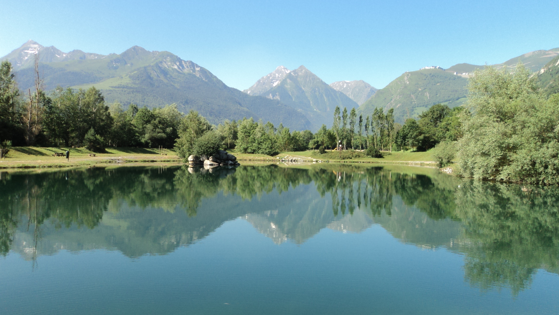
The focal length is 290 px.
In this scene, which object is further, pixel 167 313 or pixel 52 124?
pixel 52 124

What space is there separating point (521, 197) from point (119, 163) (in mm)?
60231

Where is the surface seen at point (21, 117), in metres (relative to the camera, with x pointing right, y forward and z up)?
(-48.97, 55.19, 7.53)

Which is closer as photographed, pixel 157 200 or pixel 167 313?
pixel 167 313

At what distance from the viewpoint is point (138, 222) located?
1420 centimetres

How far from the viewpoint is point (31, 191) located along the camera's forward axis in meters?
21.8

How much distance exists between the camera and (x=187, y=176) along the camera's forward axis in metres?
38.1

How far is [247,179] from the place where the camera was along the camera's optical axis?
119 feet

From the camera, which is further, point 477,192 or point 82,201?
point 477,192

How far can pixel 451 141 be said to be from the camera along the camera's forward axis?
209 ft

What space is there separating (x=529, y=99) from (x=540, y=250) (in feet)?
86.5

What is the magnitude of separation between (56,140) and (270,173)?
4955 centimetres

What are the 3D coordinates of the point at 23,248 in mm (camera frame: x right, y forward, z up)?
(-9052, 10305, -3230)

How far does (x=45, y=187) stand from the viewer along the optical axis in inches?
933

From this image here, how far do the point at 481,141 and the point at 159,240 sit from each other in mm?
33151

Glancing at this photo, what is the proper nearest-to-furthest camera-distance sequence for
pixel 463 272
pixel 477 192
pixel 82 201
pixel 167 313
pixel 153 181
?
pixel 167 313
pixel 463 272
pixel 82 201
pixel 477 192
pixel 153 181

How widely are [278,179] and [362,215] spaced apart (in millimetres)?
20117

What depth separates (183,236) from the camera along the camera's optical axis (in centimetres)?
1234

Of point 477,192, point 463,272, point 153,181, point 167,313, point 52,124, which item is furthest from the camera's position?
point 52,124

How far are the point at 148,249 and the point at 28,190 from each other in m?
17.9

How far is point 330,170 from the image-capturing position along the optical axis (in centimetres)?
5556

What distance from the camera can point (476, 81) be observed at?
35125mm

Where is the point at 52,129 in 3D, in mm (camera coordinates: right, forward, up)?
(-47312, 60781, 5804)
